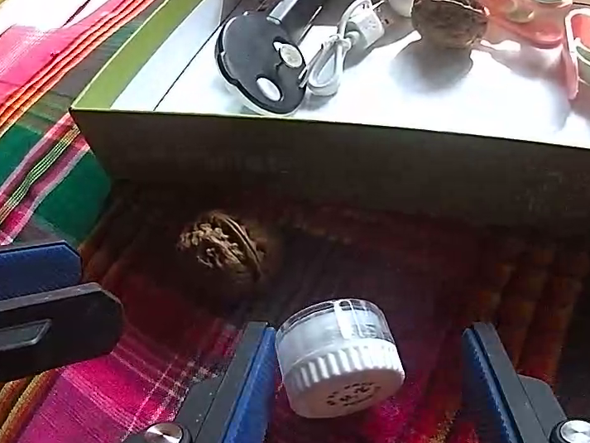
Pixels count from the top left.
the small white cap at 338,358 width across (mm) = 26
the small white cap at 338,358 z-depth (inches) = 4.1
